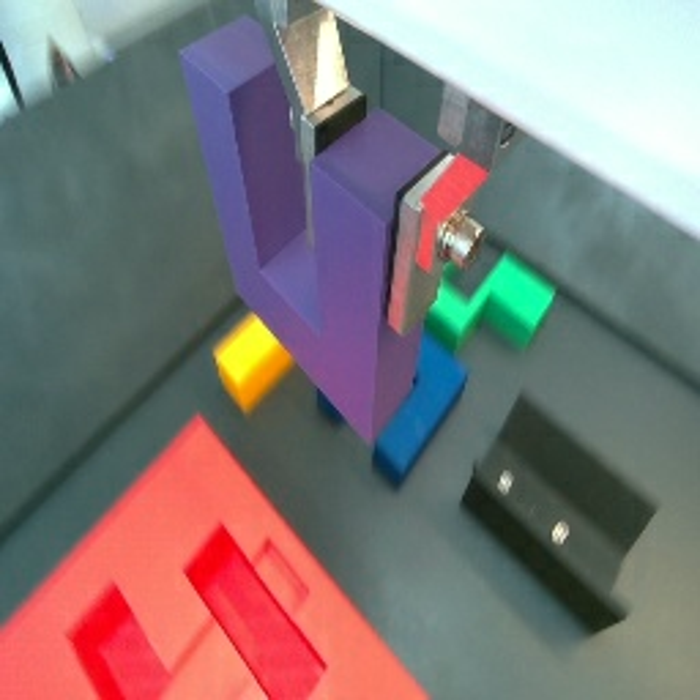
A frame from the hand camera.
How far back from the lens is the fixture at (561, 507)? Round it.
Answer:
Roughly 36cm
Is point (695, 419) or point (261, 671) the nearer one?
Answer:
Point (261, 671)
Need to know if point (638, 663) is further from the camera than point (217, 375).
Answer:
Nope
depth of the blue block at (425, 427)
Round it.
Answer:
Roughly 37cm
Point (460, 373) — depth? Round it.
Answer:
Roughly 39cm
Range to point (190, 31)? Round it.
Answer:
Roughly 42cm
